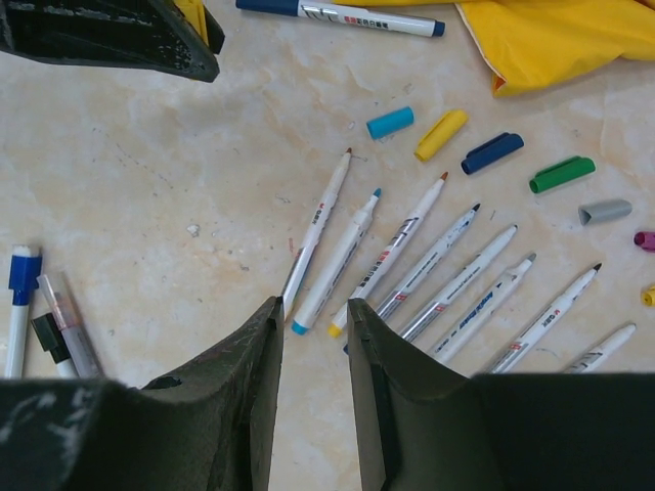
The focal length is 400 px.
axial distance tip to the pen at 312,306 = 0.06 meters
